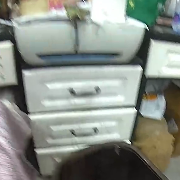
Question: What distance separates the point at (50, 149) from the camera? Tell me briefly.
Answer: The camera sees the point at (50, 149) at a depth of 78.4 centimeters.

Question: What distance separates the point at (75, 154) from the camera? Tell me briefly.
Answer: The camera sees the point at (75, 154) at a depth of 40.1 centimeters.

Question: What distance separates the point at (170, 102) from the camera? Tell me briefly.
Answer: The camera sees the point at (170, 102) at a depth of 106.5 centimeters.

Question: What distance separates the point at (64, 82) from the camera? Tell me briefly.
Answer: The camera sees the point at (64, 82) at a depth of 67.4 centimeters.

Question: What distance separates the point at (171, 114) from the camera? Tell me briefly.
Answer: The camera sees the point at (171, 114) at a depth of 104.8 centimeters.

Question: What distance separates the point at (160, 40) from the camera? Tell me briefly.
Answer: The camera sees the point at (160, 40) at a depth of 65.7 centimeters.

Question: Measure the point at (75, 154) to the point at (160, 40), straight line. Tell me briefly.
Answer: The straight-line distance between the point at (75, 154) and the point at (160, 40) is 50.2 centimeters.

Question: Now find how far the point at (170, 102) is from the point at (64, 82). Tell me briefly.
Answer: The estimated distance from the point at (170, 102) to the point at (64, 82) is 69.0 centimeters.

